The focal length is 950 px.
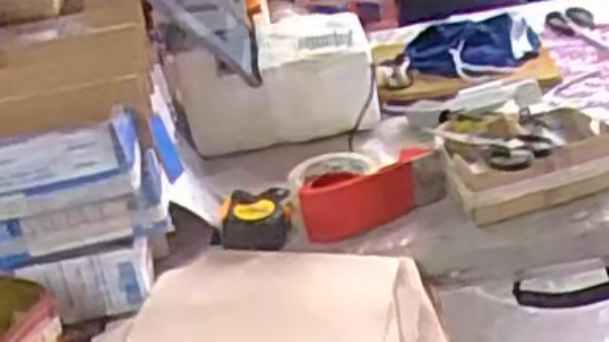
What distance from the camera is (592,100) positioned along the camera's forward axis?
1234 mm

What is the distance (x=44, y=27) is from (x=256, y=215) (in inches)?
11.94

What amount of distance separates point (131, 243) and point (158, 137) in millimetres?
112

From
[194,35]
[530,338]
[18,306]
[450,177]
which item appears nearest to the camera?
[18,306]

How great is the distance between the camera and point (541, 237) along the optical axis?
3.274ft

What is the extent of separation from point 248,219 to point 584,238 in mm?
357

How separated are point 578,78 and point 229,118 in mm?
481

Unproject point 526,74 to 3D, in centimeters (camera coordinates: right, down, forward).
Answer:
(29.9, -12.9, 125.8)

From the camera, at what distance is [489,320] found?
4.460 feet

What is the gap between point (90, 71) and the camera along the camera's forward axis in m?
0.957

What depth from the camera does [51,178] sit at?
81.4 centimetres

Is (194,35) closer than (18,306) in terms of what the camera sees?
No

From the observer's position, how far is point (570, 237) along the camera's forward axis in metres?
0.996

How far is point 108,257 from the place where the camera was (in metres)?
0.927

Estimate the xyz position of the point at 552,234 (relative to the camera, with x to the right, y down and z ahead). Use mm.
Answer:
(264, 67, 997)

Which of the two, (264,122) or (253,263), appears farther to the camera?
(264,122)

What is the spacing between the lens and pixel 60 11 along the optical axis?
1.058 meters

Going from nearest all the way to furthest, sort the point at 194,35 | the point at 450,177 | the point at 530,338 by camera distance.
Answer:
the point at 450,177 < the point at 194,35 < the point at 530,338

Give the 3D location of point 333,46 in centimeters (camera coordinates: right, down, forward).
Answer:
(3.7, -15.8, 120.1)

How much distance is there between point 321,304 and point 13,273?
28.7 cm

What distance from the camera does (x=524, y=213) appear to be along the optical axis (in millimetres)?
1001

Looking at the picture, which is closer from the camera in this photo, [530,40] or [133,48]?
[133,48]

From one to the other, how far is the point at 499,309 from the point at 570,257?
0.338 m
